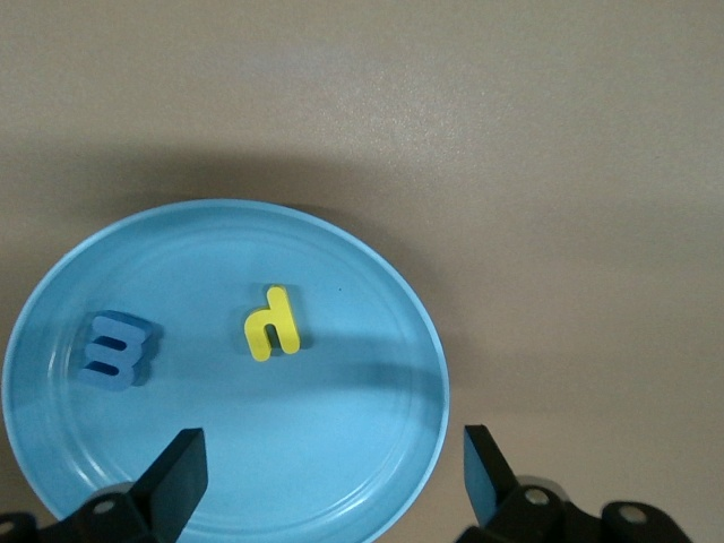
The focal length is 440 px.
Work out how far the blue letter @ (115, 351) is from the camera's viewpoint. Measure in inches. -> That's 7.9 in.
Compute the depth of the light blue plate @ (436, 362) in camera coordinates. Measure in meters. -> About 0.204 m.
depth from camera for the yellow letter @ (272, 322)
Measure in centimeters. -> About 20.4 cm from the camera.
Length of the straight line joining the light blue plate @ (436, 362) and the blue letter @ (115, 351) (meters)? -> Estimated: 0.148 m.
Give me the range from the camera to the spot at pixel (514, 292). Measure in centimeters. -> Around 22.2 cm.
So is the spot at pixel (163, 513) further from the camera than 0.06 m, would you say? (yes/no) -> Yes
